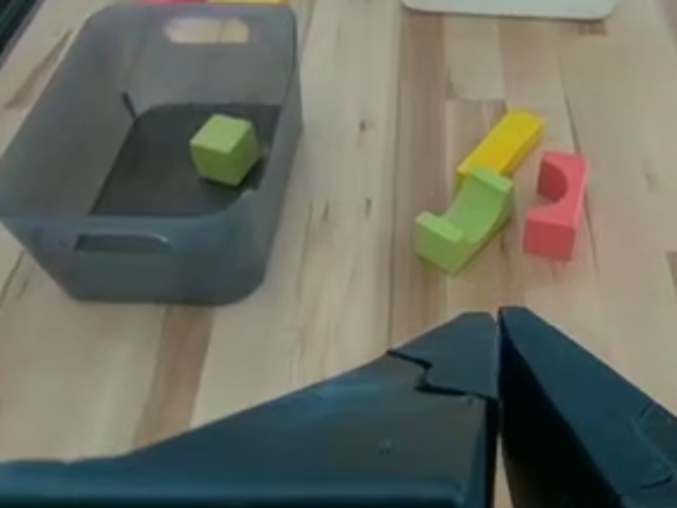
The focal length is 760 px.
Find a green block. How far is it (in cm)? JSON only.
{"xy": [223, 143], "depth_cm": 47.7}
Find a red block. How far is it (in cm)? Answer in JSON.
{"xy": [551, 218], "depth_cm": 43.5}
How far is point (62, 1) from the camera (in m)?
0.649
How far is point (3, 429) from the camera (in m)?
0.379
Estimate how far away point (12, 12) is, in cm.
61.8
